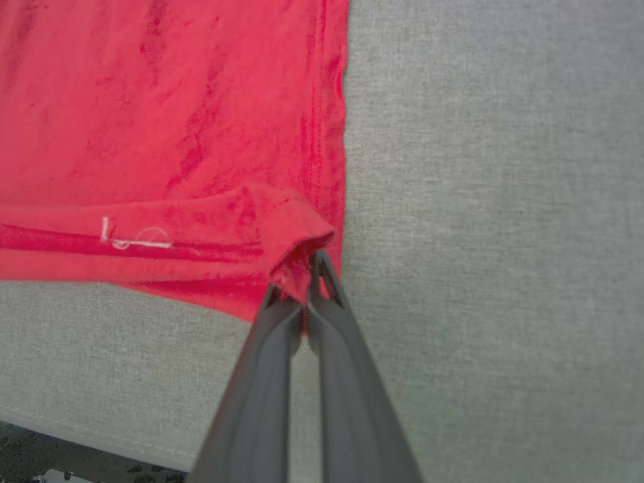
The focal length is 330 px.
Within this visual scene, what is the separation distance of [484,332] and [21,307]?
0.786ft

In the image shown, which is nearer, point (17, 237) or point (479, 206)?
point (479, 206)

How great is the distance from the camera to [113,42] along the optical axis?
187mm

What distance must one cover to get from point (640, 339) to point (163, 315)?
211 mm

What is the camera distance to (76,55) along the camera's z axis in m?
0.19

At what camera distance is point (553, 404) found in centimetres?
13.8

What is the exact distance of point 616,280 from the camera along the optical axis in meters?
0.14

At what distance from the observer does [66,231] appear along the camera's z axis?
16.5 centimetres

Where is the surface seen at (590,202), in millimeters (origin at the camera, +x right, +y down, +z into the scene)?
(116, -17, 146)

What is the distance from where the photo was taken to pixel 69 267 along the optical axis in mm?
167

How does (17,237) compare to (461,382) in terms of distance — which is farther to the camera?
(17,237)

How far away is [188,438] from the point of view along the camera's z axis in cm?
15.5

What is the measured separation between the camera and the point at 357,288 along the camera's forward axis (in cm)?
15.0

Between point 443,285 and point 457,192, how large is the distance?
42mm

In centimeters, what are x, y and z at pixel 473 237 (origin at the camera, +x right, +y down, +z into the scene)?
(6.6, -0.2, 14.8)

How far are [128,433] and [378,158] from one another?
0.19m

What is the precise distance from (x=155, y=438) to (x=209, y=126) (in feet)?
0.53

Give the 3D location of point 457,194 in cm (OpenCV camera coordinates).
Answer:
(6.1, -2.1, 15.1)

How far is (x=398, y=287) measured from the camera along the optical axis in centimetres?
14.9

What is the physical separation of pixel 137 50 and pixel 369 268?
184 millimetres
